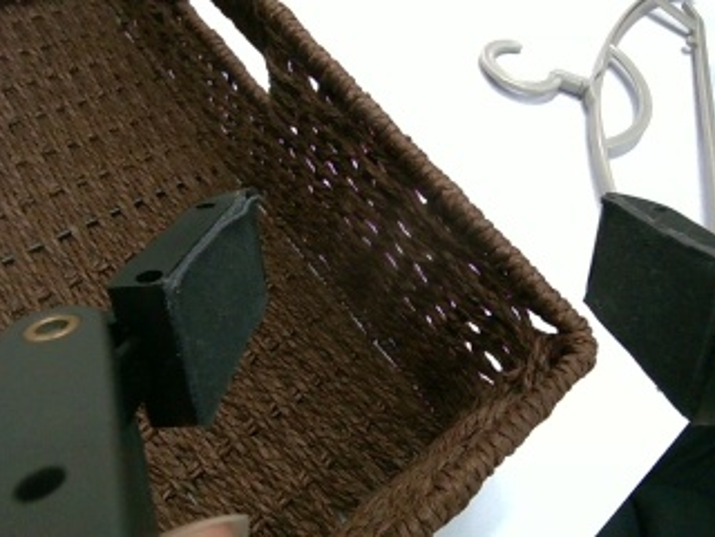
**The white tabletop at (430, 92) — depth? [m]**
approx. 0.330 metres

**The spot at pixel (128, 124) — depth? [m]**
approx. 0.279 metres

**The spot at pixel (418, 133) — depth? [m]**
approx. 0.310 metres

